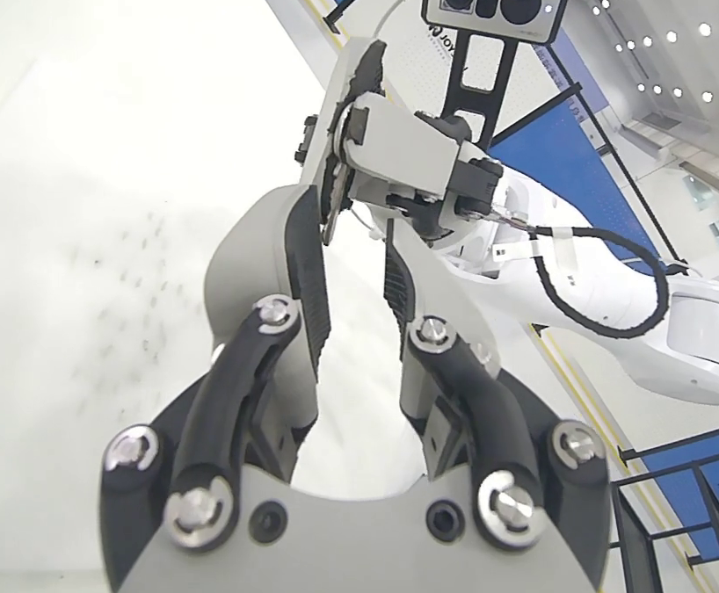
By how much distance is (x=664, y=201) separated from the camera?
5201 millimetres

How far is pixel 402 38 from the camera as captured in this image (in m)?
2.604

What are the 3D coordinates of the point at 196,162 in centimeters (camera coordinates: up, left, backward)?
(11.6, 14.2, -35.3)

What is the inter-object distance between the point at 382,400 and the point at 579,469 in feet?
1.277

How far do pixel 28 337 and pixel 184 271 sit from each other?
0.106 m

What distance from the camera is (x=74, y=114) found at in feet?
0.907

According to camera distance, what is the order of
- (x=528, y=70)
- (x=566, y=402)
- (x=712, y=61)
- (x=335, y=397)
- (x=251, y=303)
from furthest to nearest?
(x=712, y=61)
(x=566, y=402)
(x=528, y=70)
(x=335, y=397)
(x=251, y=303)

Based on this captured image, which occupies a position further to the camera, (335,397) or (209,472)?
(335,397)

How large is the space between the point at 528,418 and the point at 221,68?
0.480 meters

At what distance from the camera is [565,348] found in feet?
12.055

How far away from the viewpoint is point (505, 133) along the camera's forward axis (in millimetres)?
2715

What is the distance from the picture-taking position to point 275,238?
10.0 centimetres

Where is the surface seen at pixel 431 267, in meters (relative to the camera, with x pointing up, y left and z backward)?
(0.008, -0.019, -0.109)

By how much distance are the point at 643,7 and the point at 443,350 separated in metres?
7.555

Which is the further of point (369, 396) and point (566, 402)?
point (566, 402)

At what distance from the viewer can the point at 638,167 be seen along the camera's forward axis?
5.423m

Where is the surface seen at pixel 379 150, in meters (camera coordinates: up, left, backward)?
(0.042, -0.006, -0.117)

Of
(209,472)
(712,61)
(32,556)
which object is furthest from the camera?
(712,61)

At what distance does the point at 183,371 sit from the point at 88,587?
115mm

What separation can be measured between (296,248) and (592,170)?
307.0 cm

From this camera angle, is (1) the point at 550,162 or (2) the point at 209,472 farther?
(1) the point at 550,162

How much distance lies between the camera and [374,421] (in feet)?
1.410

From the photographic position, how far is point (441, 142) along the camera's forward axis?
134 mm
